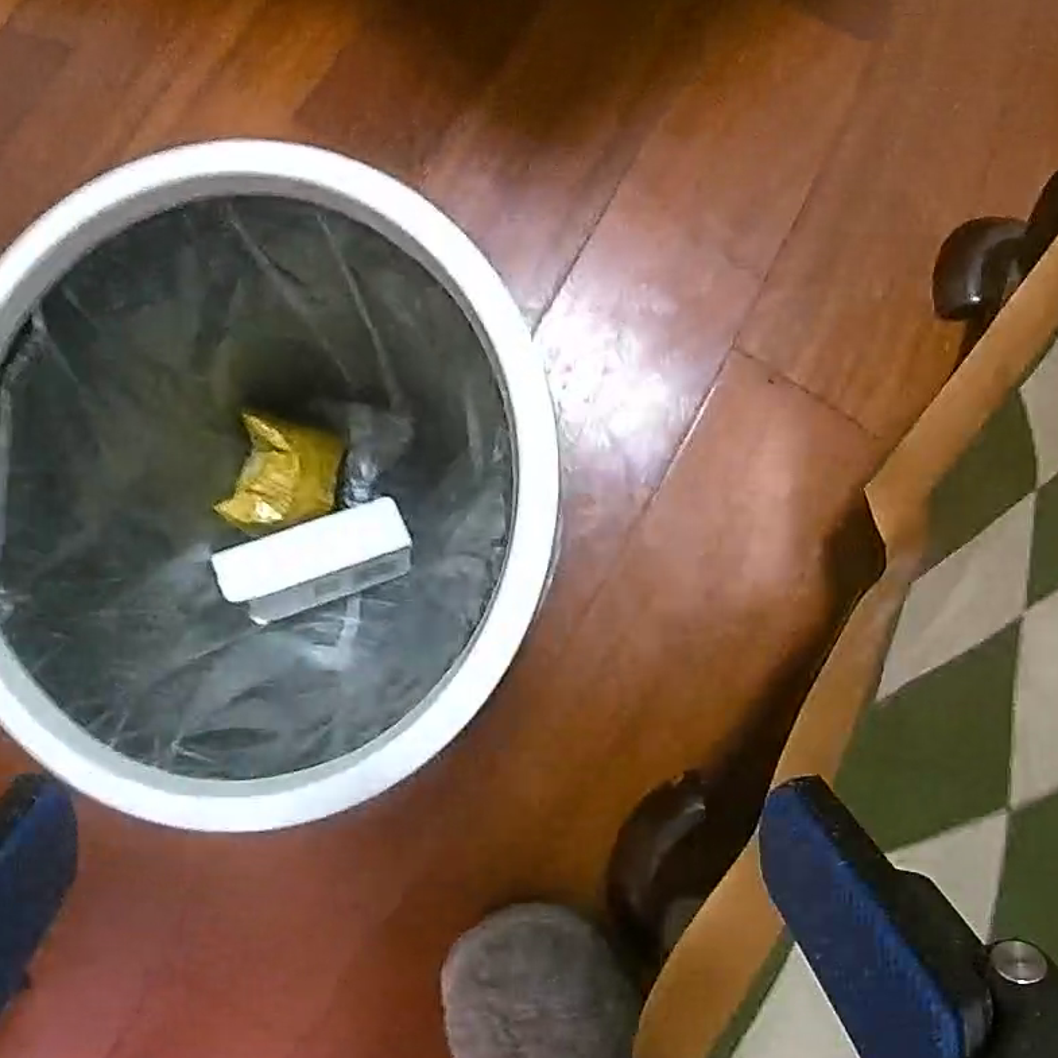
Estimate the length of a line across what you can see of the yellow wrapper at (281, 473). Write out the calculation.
Physical size ≈ 6.6 cm
Edges: (267, 530), (295, 423)
Size in the image = √((295 - 267)² + (530 - 423)²) = 111 px
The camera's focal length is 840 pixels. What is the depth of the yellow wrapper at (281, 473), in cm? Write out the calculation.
Distance from the camera = focal length · physical size / size in the image = 840 · 6.6 / 111 = 49.9 cm
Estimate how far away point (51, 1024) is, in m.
0.575
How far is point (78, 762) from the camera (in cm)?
28.6
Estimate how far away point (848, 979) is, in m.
0.079
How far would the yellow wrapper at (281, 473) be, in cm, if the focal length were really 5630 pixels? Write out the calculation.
Distance from the camera = focal length · physical size / size in the image = 5630 · 6.6 / 111 = 334.8 cm
